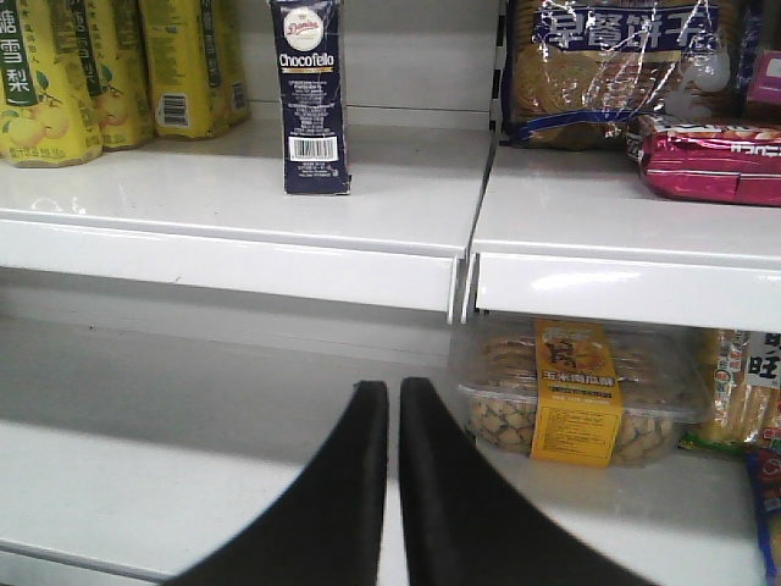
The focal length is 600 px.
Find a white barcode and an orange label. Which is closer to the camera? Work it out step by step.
White barcode: at (314, 149), depth ≈ 38.6 cm
Orange label: at (572, 391), depth ≈ 55.2 cm
Depths: 38.6 < 55.2
Closer to the camera: white barcode
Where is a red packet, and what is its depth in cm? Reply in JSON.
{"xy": [719, 160], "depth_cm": 34.7}
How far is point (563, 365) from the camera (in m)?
0.587
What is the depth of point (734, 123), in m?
0.376
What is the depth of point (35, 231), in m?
0.361
